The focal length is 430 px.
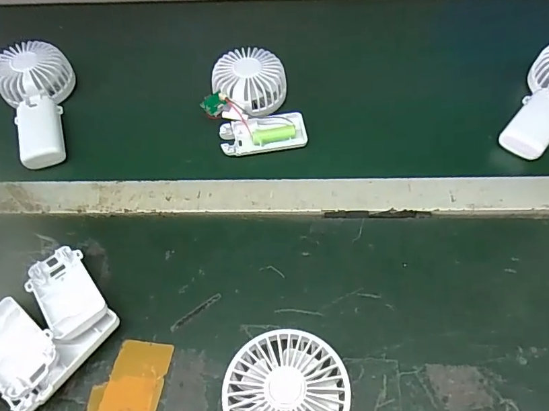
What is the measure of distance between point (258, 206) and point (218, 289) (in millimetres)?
94

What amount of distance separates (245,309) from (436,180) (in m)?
0.235

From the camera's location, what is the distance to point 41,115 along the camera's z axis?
49.1cm

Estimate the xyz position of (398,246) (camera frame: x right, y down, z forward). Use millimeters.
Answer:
(118, 39, 406)

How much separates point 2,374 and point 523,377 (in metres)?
0.405

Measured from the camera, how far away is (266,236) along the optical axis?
41.8cm

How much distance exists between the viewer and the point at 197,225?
0.427 metres

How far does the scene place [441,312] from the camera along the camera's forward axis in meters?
0.370

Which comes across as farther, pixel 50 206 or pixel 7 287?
pixel 50 206

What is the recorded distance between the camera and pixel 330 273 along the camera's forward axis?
0.394 meters

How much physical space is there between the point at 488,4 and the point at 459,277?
0.495 meters

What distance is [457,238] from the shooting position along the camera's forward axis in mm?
409

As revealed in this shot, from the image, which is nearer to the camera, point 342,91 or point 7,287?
point 7,287

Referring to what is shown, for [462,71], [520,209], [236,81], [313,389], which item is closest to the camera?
[313,389]

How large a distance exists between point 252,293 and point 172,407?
0.112 meters

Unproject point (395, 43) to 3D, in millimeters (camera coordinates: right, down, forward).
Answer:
(201, -269, 704)

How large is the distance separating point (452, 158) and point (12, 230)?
48.5 cm

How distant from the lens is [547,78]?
1.614ft

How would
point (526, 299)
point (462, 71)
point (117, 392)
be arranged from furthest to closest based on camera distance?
1. point (462, 71)
2. point (526, 299)
3. point (117, 392)

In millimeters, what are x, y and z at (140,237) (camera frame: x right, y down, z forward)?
(-133, 32, 423)

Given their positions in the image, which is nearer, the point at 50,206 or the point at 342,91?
the point at 50,206

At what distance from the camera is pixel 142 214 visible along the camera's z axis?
432mm

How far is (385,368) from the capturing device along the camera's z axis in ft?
1.128
